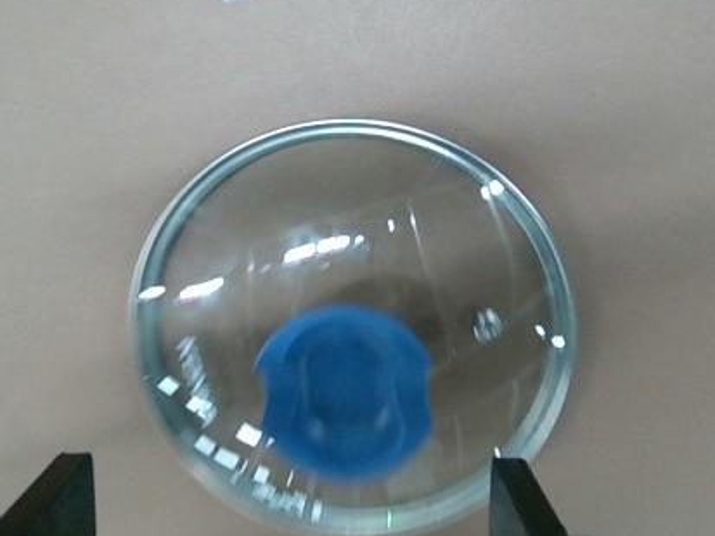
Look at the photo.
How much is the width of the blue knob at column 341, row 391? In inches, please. About 2.1 inches.
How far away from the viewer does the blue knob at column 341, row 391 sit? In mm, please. Estimated at 217 millimeters.
